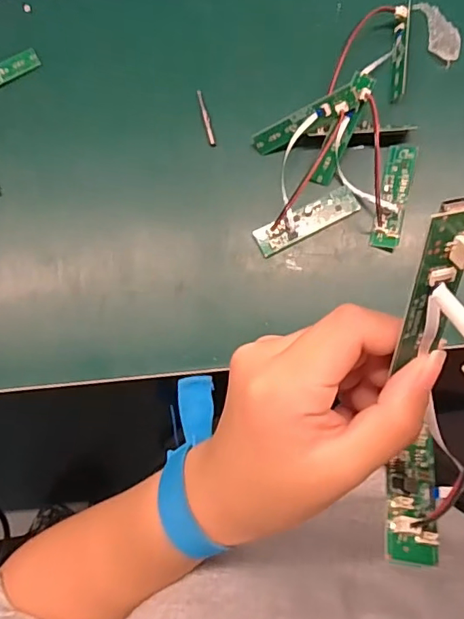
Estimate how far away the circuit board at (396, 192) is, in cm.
39.1
